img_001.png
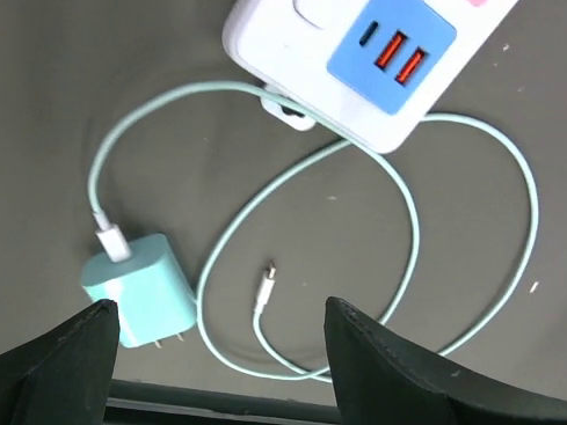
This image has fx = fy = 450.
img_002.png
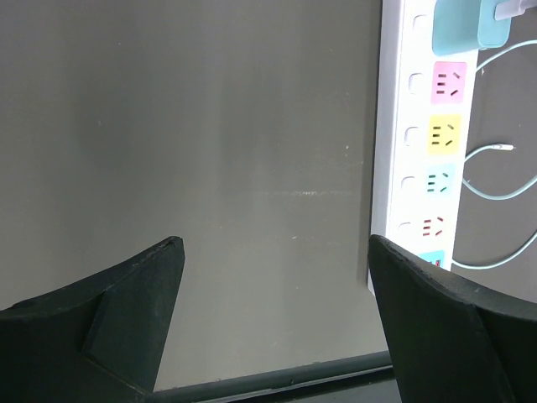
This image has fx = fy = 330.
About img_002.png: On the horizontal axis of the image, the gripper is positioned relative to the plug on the left.
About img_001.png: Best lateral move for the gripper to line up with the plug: left.
